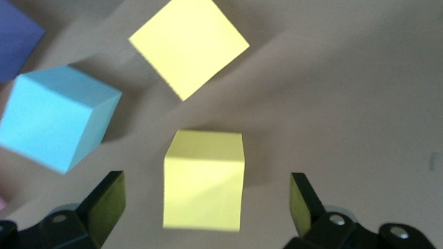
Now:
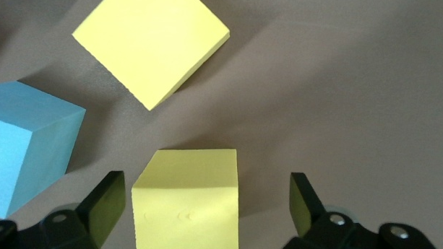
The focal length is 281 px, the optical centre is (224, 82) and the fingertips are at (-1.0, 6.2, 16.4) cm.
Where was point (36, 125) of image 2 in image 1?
[93, 104]
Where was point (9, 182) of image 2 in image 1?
[69, 146]
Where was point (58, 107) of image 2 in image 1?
[104, 90]
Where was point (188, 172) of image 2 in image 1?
[206, 149]
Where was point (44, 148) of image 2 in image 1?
[95, 122]
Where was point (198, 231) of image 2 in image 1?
[211, 195]
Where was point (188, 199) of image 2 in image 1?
[206, 169]
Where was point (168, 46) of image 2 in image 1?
[203, 54]
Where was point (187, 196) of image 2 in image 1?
[204, 166]
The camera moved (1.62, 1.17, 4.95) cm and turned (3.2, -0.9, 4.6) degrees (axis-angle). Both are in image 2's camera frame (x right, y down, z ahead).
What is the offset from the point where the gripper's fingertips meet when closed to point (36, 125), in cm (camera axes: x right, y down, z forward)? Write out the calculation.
In image 1: (93, 104)
Lens distortion: small
With the camera's turn undone = (93, 104) rotated by (-3.2, 0.9, -4.6) degrees = (100, 130)
Disparity in x = 100 - 36 = 64 px
Pixels from centre = 100 - 224 = -124 px
Depth = (focal length · move right - pixels from centre · move ahead) / disparity = (281 · 1.62 - (-124) · 4.95) / 64 = (455.22 - (-613.8)) / 64 = 1069.02 / 64 = 16.7 cm
Right of the camera = (x - centre x) · depth / focal length = (36 - 224) · 16.7 / 281 = -11.2 cm
Down from the camera = (y - centre y) · depth / focal length = (125 - 82) · 16.7 / 281 = 2.6 cm
Offset = (right, down, depth) - fingertips = (-11.2, 2.6, 16.7) - (-1.0, 6.2, 16.4) = (-10.2, -3.6, 0.3) cm
Is that point where the fingertips would close? no
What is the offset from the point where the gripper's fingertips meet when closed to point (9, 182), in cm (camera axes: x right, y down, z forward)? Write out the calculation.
In image 1: (69, 146)
Lens distortion: small
With the camera's turn undone = (69, 146) rotated by (-3.2, 0.9, -4.6) degrees = (79, 174)
Disparity in x = 79 - 9 = 70 px
Pixels from centre = 79 - 224 = -145 px
Depth = (focal length · move right - pixels from centre · move ahead) / disparity = (281 · 1.62 - (-145) · 4.95) / 70 = (455.22 - (-717.75)) / 70 = 1172.97 / 70 = 16.8 cm
Right of the camera ≈ -13.1 cm
Down from the camera ≈ 6.0 cm
Offset = (right, down, depth) - fingertips = (-13.1, 6.0, 16.8) - (-1.0, 6.2, 16.4) = (-12.1, -0.2, 0.4) cm
Is that point where the fingertips would close? no
